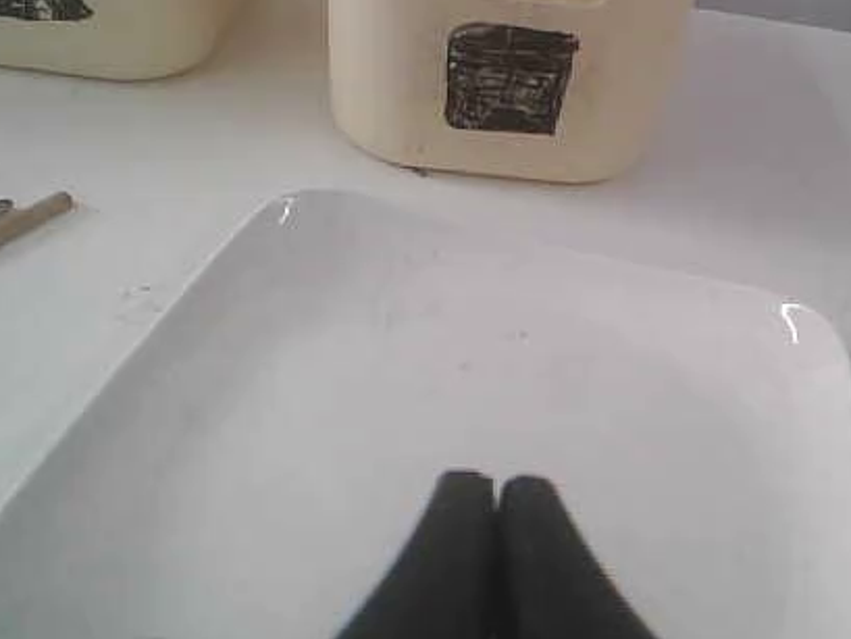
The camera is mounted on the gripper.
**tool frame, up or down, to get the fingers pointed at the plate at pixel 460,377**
down

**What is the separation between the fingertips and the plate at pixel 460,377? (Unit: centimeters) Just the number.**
25.3

